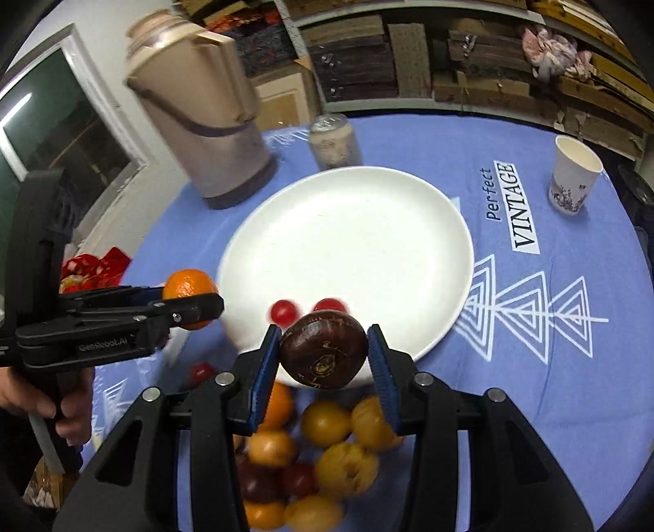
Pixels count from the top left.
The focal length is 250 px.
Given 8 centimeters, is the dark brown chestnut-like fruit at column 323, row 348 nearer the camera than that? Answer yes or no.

no

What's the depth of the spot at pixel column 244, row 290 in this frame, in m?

0.266 meters

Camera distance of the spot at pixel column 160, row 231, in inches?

17.6 inches

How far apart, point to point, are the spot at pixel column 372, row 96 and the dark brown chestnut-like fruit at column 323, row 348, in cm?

132.2 centimeters

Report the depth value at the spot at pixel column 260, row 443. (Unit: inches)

6.2 inches

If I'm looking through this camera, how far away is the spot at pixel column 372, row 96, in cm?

103.3 centimeters

